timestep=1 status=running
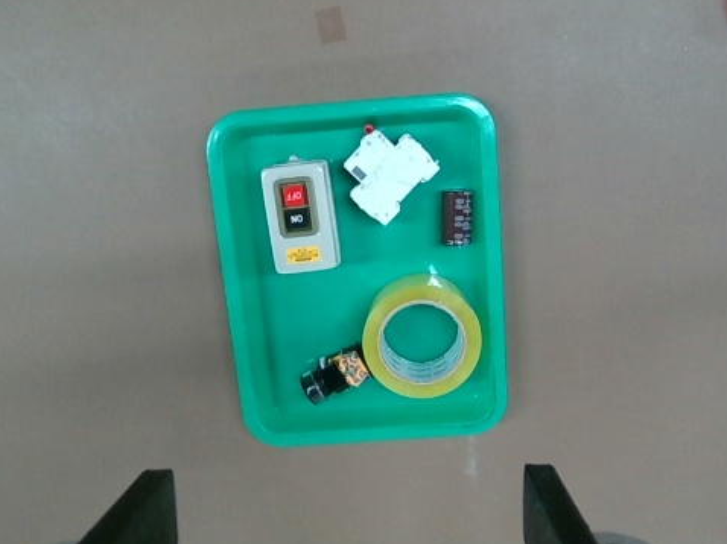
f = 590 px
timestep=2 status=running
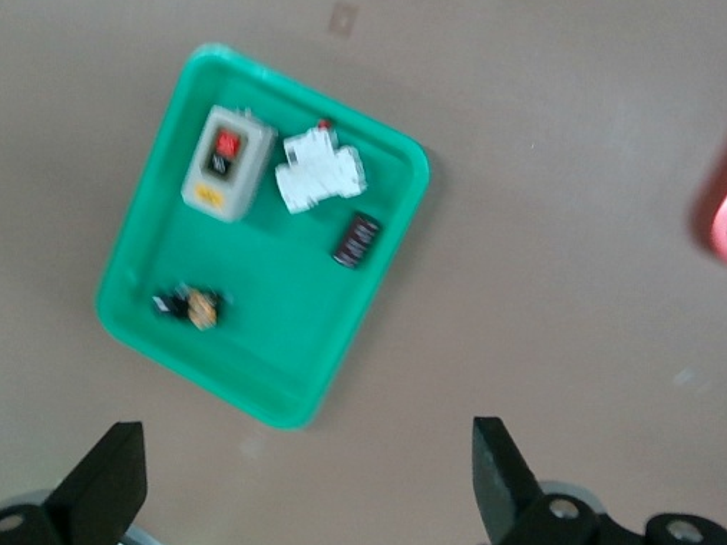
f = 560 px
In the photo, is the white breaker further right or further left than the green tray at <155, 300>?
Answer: right
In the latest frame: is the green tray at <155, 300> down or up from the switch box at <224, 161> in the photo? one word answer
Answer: down
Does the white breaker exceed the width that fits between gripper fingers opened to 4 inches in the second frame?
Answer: no
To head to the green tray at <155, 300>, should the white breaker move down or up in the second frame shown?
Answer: down
